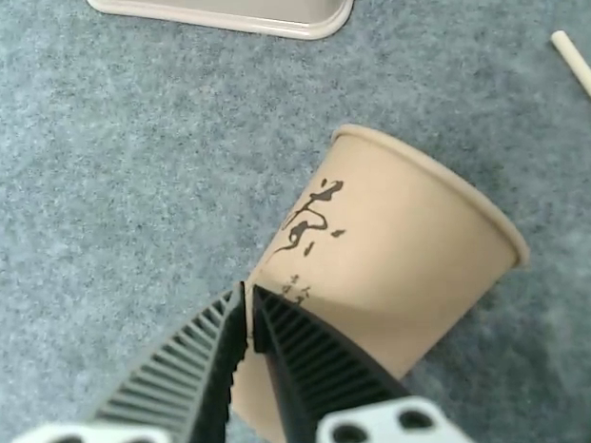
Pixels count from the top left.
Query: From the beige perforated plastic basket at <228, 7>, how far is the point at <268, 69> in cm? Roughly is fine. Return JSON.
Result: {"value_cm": 4}
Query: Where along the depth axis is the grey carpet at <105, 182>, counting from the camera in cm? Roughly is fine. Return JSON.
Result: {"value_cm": 21}
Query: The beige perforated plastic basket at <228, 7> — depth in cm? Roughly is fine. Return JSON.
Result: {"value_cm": 21}
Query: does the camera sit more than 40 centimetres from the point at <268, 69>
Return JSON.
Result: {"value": false}
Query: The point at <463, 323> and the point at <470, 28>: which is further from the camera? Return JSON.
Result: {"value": "point at <470, 28>"}
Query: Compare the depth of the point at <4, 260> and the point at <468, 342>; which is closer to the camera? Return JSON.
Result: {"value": "point at <468, 342>"}
